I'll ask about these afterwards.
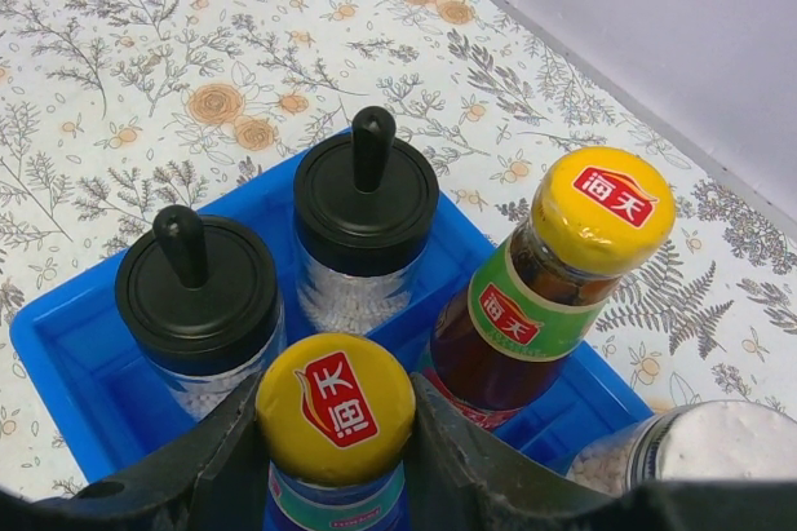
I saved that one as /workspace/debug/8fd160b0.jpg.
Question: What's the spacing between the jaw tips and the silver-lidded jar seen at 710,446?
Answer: approx 10.4cm

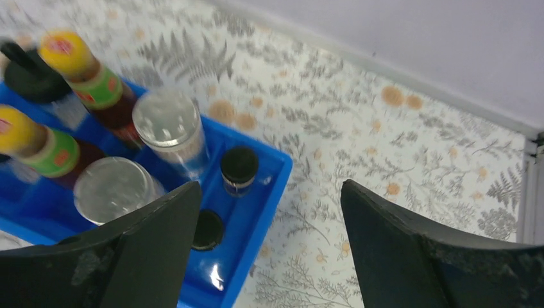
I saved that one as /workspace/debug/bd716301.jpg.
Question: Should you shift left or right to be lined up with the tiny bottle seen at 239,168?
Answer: Should be left.

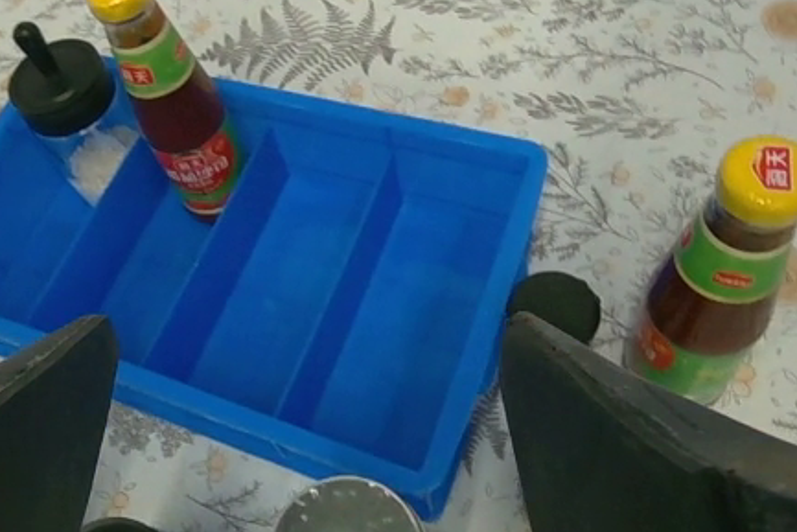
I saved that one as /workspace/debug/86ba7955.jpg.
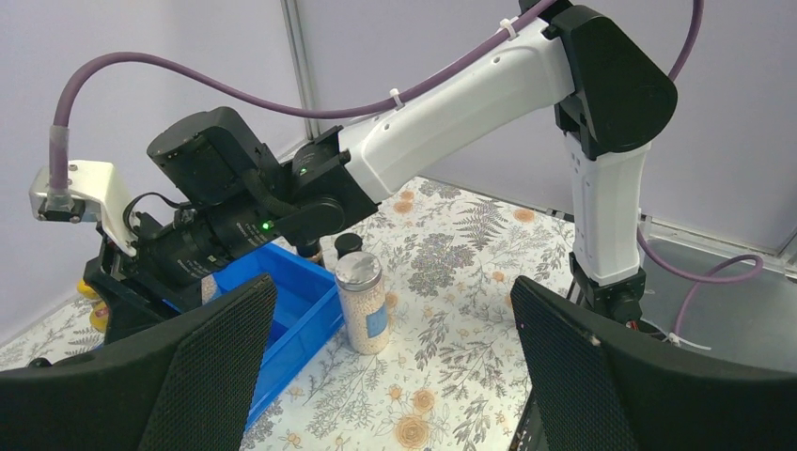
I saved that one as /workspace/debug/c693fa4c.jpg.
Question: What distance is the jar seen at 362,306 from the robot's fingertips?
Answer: Something like 36.4cm.

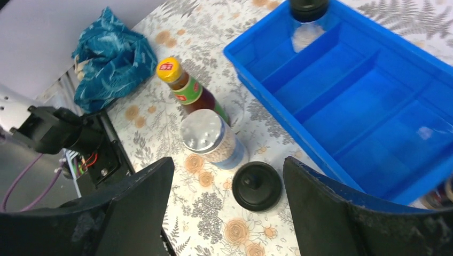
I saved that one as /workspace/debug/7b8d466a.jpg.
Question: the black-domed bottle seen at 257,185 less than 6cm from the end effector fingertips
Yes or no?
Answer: No

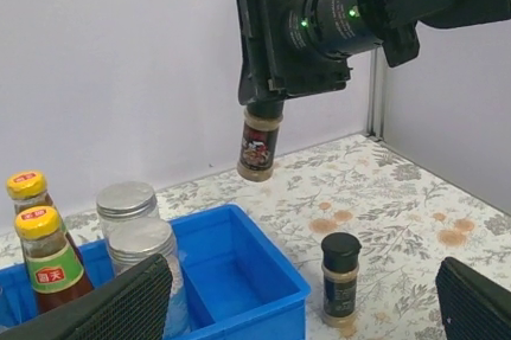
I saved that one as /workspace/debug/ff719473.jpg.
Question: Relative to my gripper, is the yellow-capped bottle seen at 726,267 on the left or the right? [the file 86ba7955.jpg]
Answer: It's right for the yellow-capped bottle seen at 726,267.

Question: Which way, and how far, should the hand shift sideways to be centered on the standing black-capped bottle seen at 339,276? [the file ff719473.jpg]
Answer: That's 2.9cm right.

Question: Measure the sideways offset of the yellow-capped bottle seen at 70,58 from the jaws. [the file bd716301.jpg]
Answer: 16.0cm left, more or less.

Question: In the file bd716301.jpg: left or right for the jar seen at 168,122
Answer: Looks like left.

